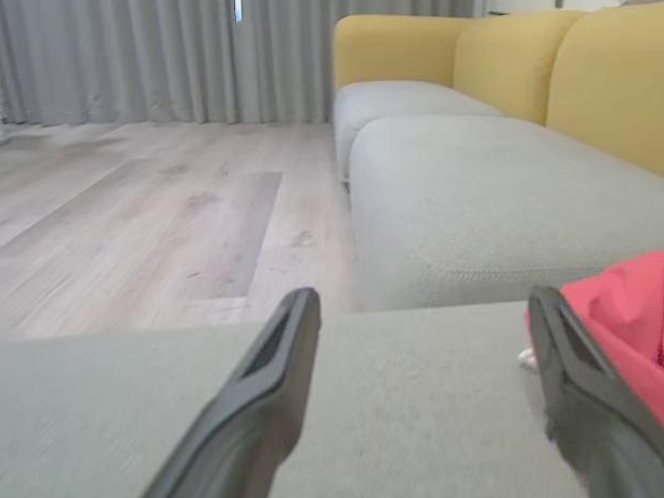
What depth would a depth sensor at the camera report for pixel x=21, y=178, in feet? 7.6
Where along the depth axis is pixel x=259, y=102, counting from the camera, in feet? 11.6
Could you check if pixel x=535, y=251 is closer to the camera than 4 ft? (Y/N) Y
